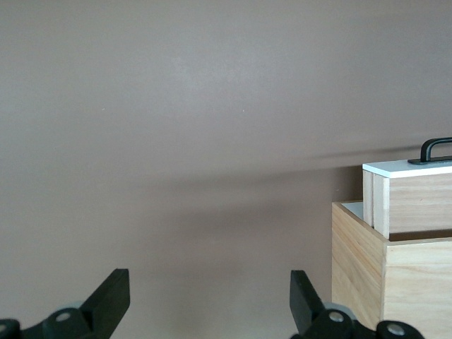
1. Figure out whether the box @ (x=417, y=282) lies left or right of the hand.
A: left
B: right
B: right
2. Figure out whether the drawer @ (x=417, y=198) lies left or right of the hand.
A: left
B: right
B: right
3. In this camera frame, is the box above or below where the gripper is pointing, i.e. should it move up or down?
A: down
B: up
A: down
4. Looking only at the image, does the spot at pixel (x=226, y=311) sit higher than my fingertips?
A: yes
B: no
B: no
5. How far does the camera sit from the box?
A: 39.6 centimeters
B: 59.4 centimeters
A: 39.6 centimeters
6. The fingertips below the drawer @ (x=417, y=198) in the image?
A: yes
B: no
A: yes
